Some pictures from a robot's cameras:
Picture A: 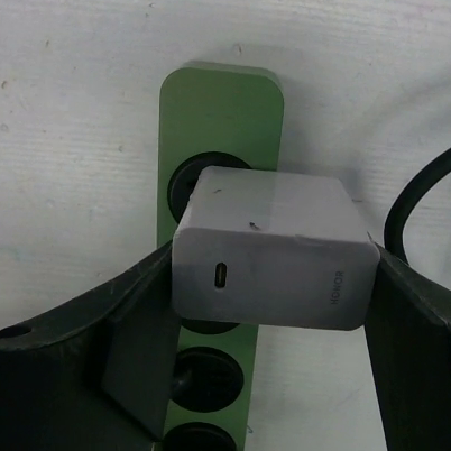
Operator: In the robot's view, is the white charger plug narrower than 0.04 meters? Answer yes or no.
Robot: No
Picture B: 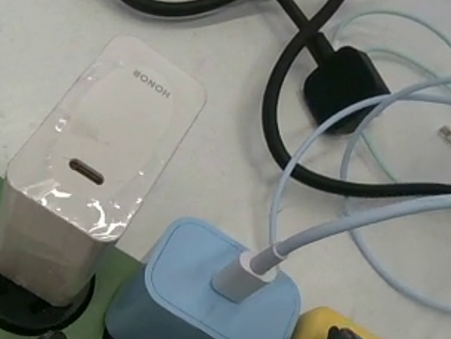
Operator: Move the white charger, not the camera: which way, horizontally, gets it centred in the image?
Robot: Right
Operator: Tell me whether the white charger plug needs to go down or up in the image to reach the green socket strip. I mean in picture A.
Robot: Up
